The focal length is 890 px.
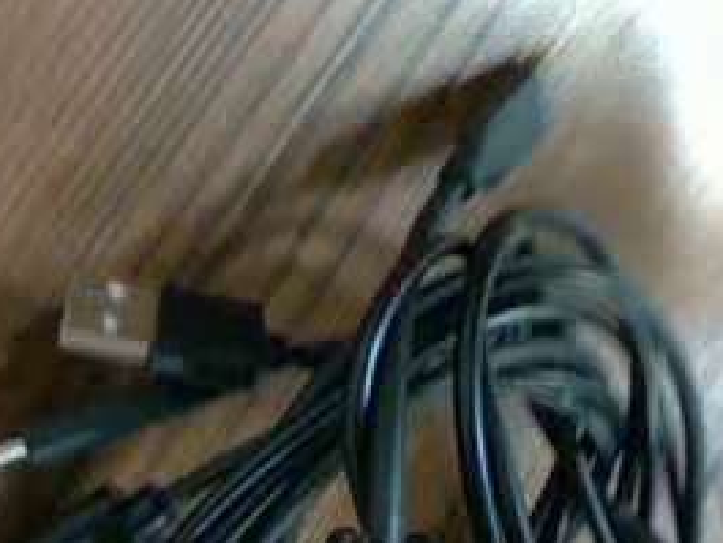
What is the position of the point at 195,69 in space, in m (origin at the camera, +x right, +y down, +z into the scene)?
(-0.026, -0.032, 0.143)

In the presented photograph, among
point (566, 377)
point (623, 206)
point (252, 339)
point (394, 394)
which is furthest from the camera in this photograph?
point (623, 206)

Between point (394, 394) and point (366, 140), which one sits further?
point (366, 140)

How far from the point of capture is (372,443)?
0.123 m

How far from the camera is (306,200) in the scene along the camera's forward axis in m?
0.157

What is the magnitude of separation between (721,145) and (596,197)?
42mm

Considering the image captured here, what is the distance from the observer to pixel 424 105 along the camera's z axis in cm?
16.5

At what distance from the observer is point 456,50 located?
167 millimetres

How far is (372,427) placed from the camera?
0.125m

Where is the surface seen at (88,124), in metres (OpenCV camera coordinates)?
(-0.041, -0.022, 0.137)

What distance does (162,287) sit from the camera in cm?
14.4

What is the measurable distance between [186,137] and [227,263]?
0.022 meters

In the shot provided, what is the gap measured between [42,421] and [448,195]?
0.079 meters

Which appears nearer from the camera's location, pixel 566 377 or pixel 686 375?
pixel 566 377

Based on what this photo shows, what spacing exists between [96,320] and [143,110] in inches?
1.31

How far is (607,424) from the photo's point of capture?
0.588 ft

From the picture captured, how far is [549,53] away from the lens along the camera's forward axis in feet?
0.584

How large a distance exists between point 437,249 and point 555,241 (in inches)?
1.84

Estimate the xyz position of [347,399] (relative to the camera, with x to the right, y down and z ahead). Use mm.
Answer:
(-2, 18, 129)

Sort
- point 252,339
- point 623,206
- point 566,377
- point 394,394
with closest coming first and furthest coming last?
1. point 394,394
2. point 252,339
3. point 566,377
4. point 623,206

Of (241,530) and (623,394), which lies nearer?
(241,530)

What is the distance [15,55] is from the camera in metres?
0.130

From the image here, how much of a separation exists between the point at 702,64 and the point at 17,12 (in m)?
0.147
